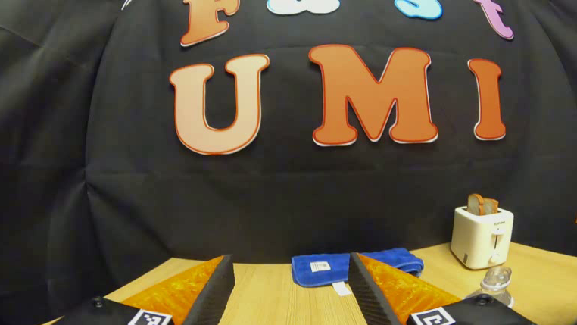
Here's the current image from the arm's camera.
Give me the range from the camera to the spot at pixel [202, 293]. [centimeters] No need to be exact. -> 10 cm
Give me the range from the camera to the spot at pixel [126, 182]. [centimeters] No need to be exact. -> 63 cm
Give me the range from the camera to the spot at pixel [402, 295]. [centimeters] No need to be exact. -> 9 cm
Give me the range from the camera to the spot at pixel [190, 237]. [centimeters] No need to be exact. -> 67 cm
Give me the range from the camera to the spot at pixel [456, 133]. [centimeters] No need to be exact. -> 56 cm
